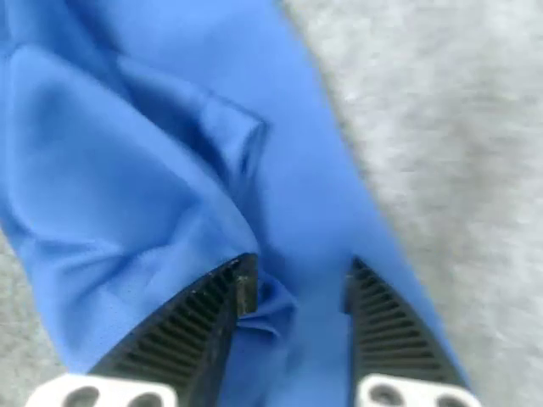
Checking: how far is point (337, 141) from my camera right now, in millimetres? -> Estimated at 131 millimetres.
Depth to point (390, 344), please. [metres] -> 0.090 metres or so.
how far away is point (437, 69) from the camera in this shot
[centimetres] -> It's about 12.9 centimetres away.
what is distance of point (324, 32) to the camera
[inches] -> Its depth is about 4.8 inches.
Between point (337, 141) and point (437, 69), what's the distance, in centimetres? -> About 4.1 centimetres.
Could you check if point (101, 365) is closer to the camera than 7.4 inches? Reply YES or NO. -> YES
